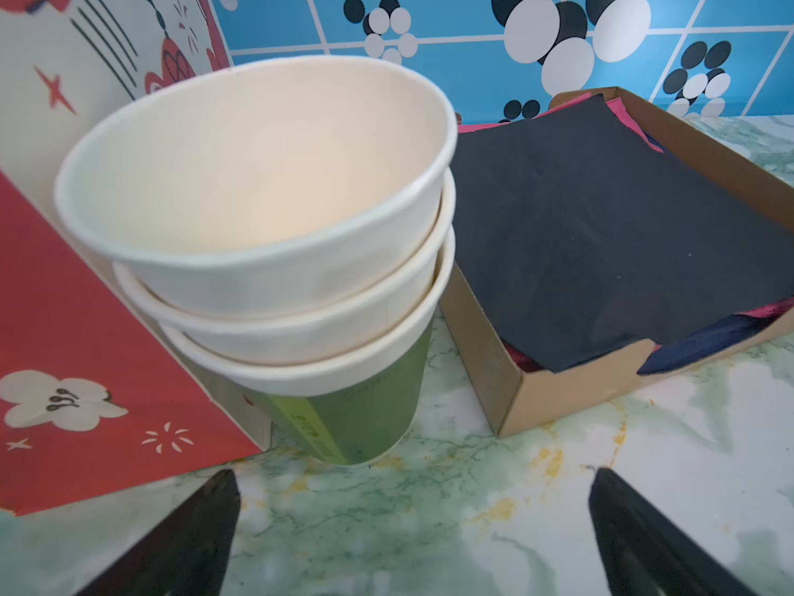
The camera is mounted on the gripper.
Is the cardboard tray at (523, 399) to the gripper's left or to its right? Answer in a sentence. The cardboard tray at (523, 399) lies to the gripper's right.
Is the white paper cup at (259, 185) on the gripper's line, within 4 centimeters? No.
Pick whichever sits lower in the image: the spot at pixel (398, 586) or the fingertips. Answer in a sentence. In the image, the spot at pixel (398, 586) appears lower than the fingertips.
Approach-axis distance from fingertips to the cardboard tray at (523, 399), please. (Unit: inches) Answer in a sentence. For the fingertips to be even with the cardboard tray at (523, 399), the arm must advance 2 inches.
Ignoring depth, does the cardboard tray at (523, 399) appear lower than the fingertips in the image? No.
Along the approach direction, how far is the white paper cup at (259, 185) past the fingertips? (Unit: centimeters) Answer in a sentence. Measured along the approach axis, the fingertips are short of the white paper cup at (259, 185) by 6 centimeters.
